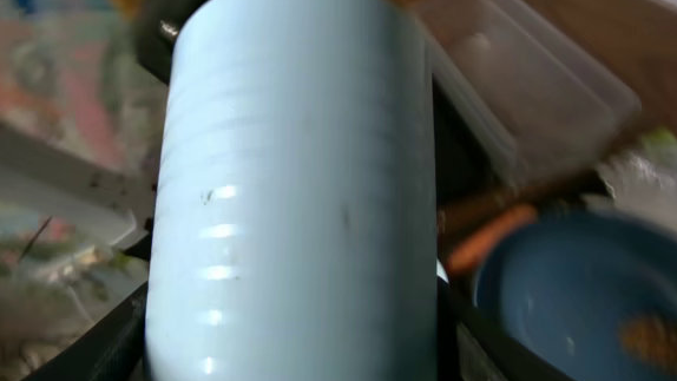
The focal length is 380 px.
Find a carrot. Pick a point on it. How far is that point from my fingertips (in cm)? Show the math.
Where the fingertips would meet: at (297, 310), depth ≈ 9.5 cm
Carrot: at (468, 255), depth ≈ 42.2 cm
Forward = object depth - fingertip depth = 42.2 - 9.5 = 32.7 cm
Right of the fingertips ≈ 18.9 cm
Down from the fingertips ≈ 6.0 cm
Total distance = √(forward² + right² + down²) = √(32.7² + 18.9² + 6.0²) = 38.2 cm
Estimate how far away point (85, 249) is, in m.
1.322
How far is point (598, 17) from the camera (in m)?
0.587
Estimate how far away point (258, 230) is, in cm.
6.8
